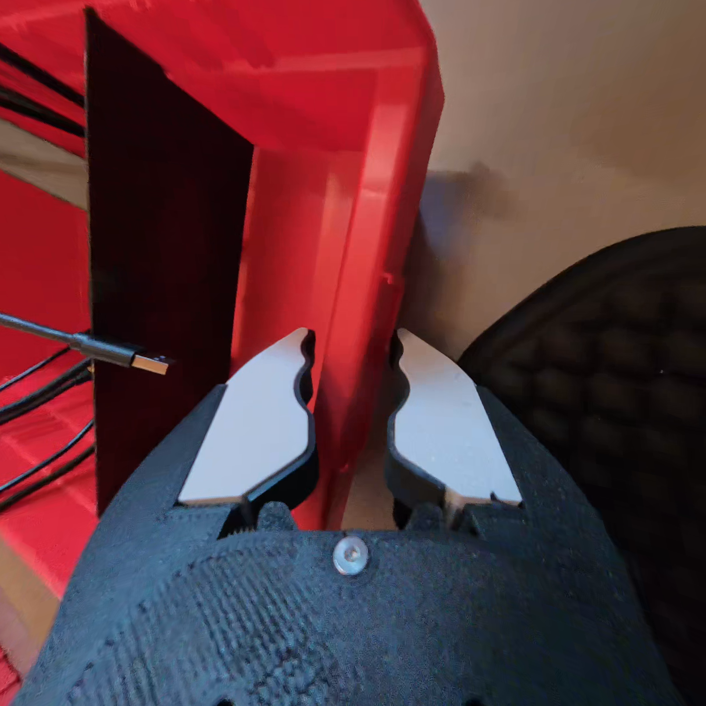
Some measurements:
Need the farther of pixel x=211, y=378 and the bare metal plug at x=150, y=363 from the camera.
pixel x=211, y=378

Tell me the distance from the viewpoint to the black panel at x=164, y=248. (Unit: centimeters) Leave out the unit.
13.4

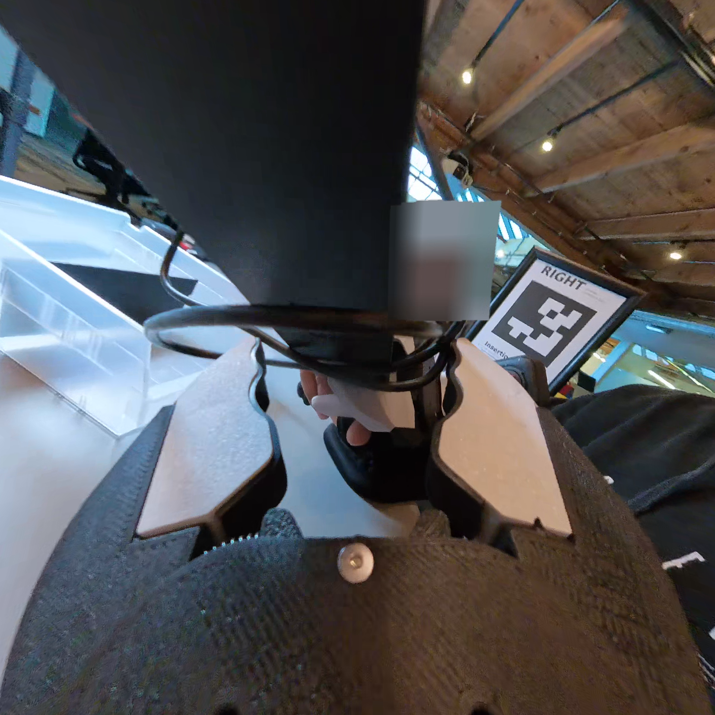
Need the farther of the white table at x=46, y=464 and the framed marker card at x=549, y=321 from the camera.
framed marker card

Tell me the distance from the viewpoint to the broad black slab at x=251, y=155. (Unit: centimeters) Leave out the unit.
4.9

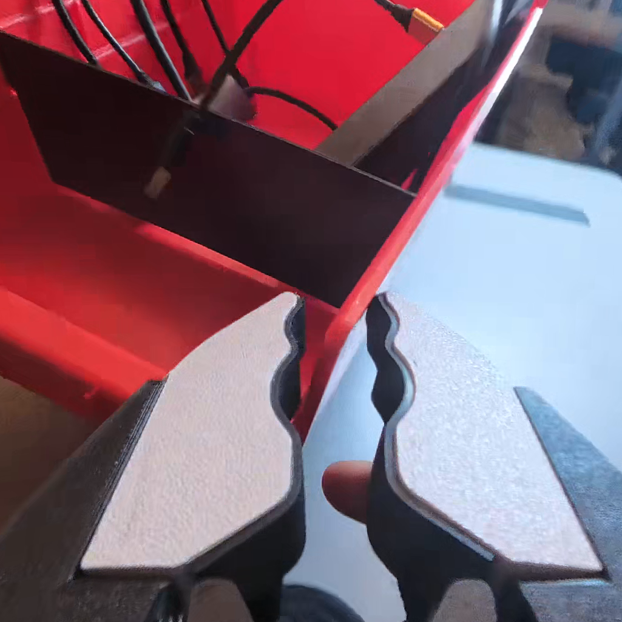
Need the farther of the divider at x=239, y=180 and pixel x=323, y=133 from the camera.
pixel x=323, y=133

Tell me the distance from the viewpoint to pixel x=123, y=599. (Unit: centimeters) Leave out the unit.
6.0

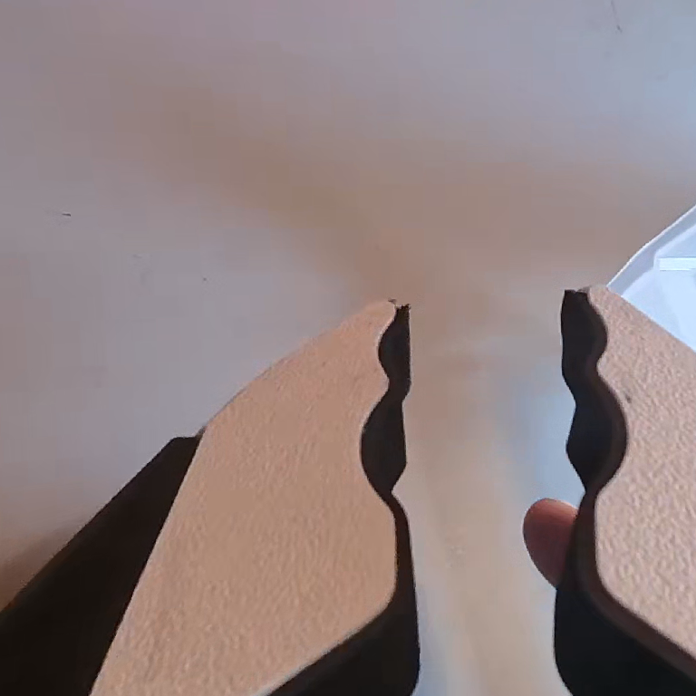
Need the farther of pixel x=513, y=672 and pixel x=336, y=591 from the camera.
pixel x=513, y=672

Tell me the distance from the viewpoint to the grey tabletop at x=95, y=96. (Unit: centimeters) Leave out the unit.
21.0

